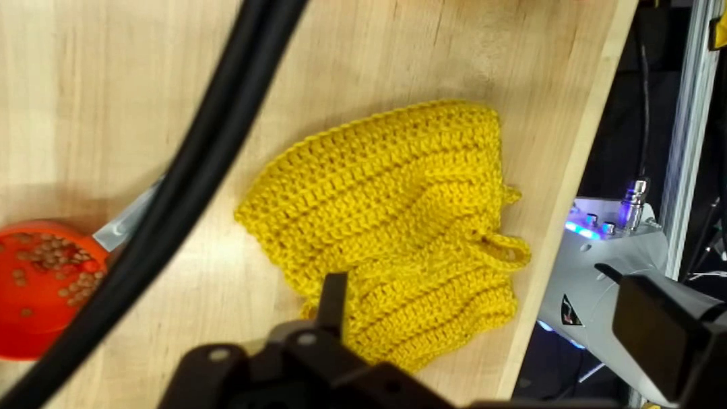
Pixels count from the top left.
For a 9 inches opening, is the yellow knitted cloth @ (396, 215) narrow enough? Yes
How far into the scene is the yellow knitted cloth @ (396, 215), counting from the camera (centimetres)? 31.3 centimetres or so.
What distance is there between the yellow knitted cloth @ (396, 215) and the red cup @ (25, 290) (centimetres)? 22.2 centimetres
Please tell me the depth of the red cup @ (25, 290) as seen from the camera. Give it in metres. Somewhere near 0.289 metres.
